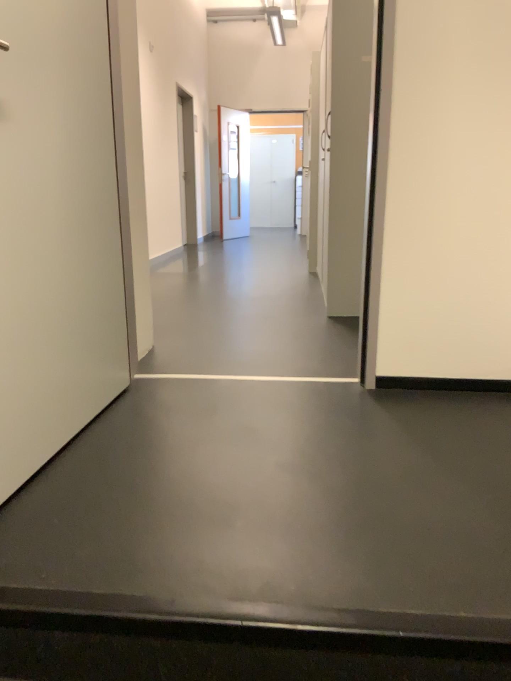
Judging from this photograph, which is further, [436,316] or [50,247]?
[436,316]

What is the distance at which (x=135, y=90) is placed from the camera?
245 centimetres

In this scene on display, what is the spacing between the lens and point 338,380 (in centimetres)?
223

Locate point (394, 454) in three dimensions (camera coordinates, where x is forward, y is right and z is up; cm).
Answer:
(160, 39, -34)

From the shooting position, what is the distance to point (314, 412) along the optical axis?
1.92 meters

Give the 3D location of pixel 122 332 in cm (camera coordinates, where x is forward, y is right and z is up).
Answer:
(215, -50, 0)

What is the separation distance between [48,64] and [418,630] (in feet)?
5.11

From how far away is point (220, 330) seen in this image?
309 cm

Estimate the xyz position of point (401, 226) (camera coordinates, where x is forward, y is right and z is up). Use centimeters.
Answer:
(201, 52, 38)

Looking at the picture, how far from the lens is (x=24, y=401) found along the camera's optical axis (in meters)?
1.43

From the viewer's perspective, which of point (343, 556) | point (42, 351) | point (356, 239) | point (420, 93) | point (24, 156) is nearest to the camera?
point (343, 556)

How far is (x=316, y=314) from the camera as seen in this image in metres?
3.47

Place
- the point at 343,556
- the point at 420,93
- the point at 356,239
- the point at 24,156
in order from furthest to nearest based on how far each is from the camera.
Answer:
the point at 356,239, the point at 420,93, the point at 24,156, the point at 343,556

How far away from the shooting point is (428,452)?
63.7 inches

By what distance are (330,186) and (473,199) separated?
4.87ft

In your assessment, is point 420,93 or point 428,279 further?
point 428,279

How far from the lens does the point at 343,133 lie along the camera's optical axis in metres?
3.27

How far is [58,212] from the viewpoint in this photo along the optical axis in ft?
5.15

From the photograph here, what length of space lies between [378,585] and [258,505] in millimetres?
356

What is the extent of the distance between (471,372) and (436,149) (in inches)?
32.1

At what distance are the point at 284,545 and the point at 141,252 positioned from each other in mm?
1643

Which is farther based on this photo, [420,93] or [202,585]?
[420,93]

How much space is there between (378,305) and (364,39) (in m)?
1.79
